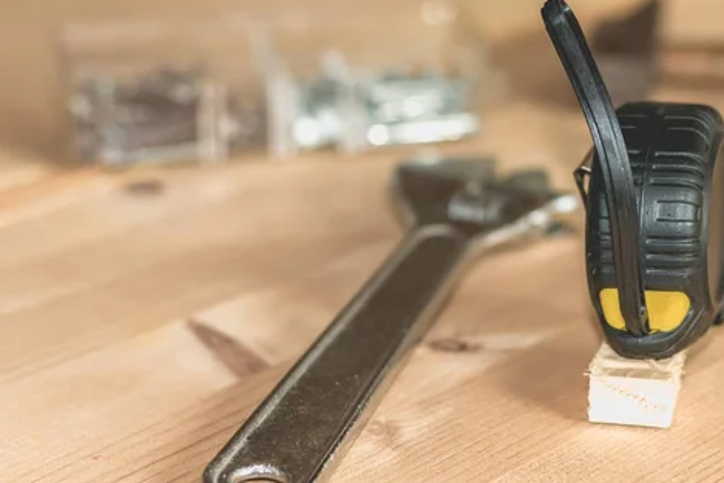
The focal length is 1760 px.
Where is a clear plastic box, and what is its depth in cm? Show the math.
Position in the image: (372, 79)
Endpoints: (267, 88), (487, 67)
Apparent span = √((487 - 267)² + (88 - 67)²) = 221 px
True span ≈ 8.9 cm
Distance = focal length × true span / apparent span = 1760 × 8.9 / 221 = 70.9 cm
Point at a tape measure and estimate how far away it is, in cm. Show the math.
Position in the image: (650, 210)
Endpoints: (561, 0), (687, 346)
Apparent span = √((687 - 561)² + (346 - 0)²) = 368 px
True span ≈ 9.9 cm
Distance = focal length × true span / apparent span = 1760 × 9.9 / 368 = 47.3 cm
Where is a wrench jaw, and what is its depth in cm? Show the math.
Position in the image: (482, 199)
Endpoints: (394, 187), (576, 210)
Apparent span = √((576 - 394)² + (210 - 187)²) = 183 px
True span ≈ 6.2 cm
Distance = focal length × true span / apparent span = 1760 × 6.2 / 183 = 59.6 cm
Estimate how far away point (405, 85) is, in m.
0.70
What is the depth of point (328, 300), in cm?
56.0
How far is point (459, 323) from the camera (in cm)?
54.5
